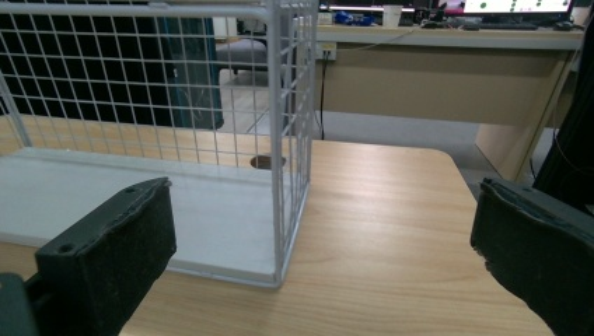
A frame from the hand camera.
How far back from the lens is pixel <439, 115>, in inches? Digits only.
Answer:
62.3
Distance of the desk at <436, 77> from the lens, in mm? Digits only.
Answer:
1496
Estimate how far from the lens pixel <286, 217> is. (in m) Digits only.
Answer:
0.285
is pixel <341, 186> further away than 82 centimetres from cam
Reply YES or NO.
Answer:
NO
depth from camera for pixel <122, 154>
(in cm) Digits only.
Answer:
43.6
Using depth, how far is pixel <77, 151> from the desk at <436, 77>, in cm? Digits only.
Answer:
152.9
